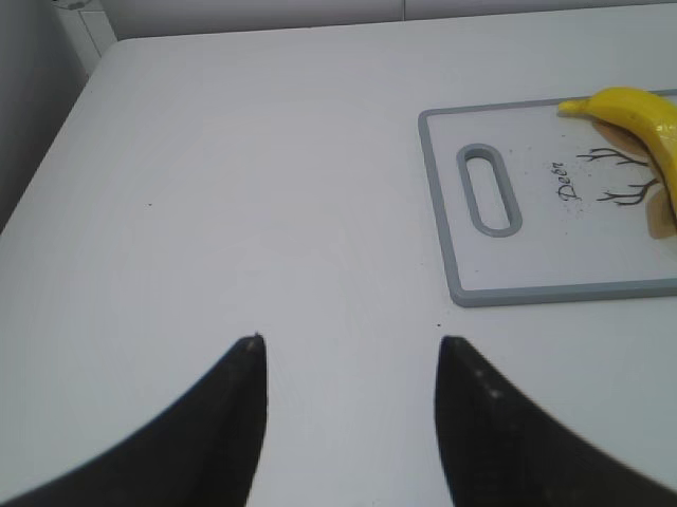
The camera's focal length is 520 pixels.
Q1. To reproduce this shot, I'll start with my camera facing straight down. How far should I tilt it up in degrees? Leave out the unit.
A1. 38

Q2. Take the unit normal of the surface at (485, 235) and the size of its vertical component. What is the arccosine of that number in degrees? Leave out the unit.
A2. 1

